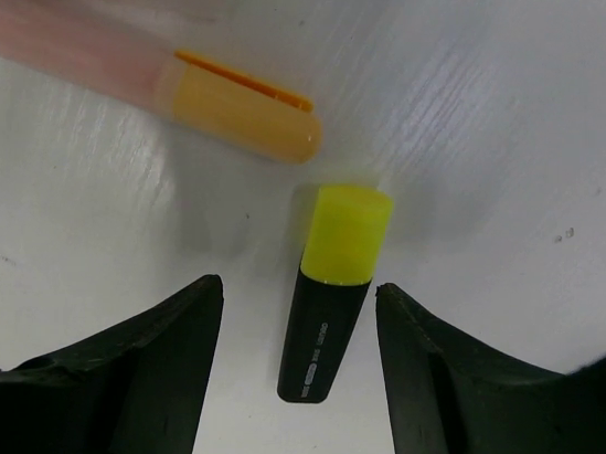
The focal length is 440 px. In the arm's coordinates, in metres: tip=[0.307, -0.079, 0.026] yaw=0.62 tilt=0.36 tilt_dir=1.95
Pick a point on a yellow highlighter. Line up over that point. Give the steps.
Yellow highlighter: at (331, 303)
Spot straight below the gripper: (295, 270)
Offset right in the image ≈ 0.012 m
Offset up in the image ≈ -0.010 m
Image right, in the arm's axes = (cos(yaw), sin(yaw)) = (cos(0.62), sin(0.62)) = (0.814, 0.581)
Image up, in the arm's axes = (-sin(yaw), cos(yaw)) = (-0.581, 0.814)
Move = offset right * image right + offset up * image up = 0.012 * (0.814, 0.581) + (-0.010) * (-0.581, 0.814) = (0.016, -0.001) m
Goal = tip + move = (0.307, -0.079) + (0.016, -0.001) = (0.323, -0.080) m
Length of the move = sqrt(0.016^2 + (-0.001)^2) = 0.016 m
Lined up already (within 0.02 m)? 0.016 < 0.02, so yes
